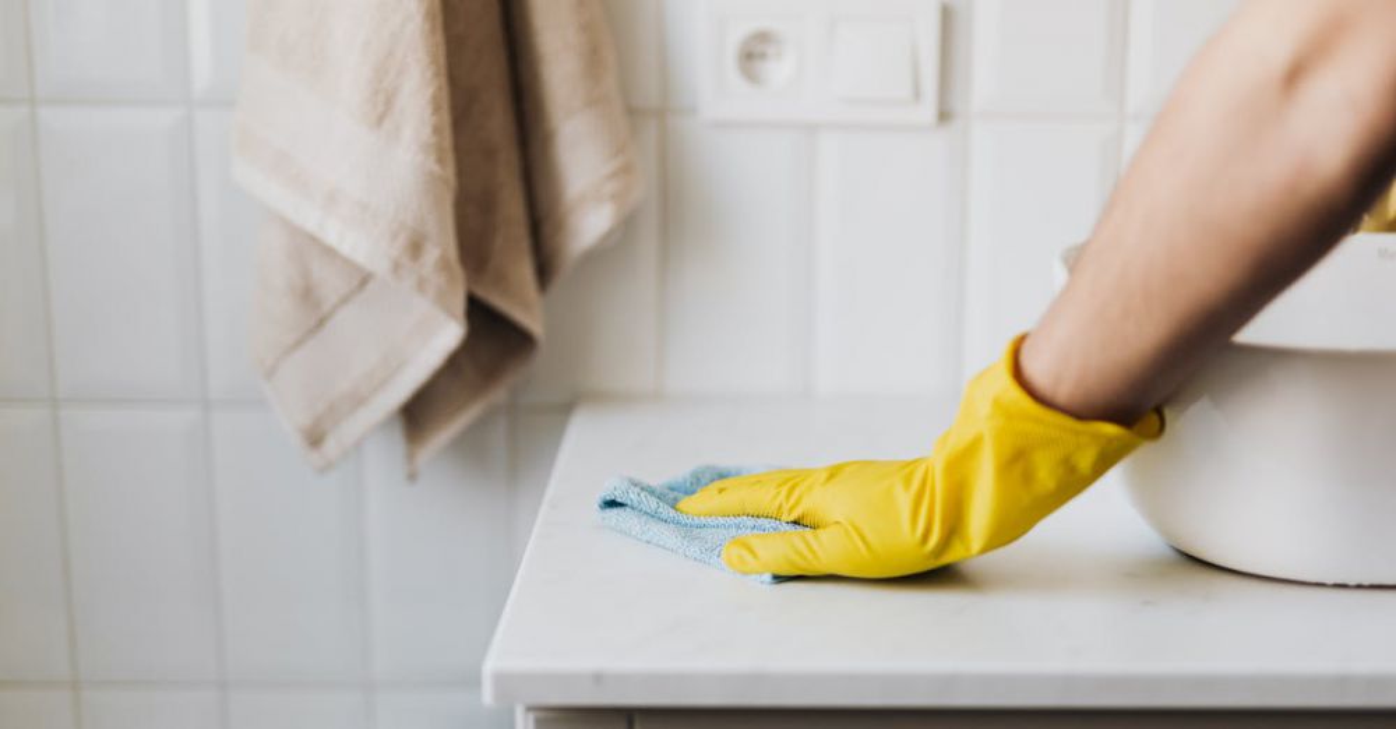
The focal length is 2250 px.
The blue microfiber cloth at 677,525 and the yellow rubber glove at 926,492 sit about 0.16 m from each other.
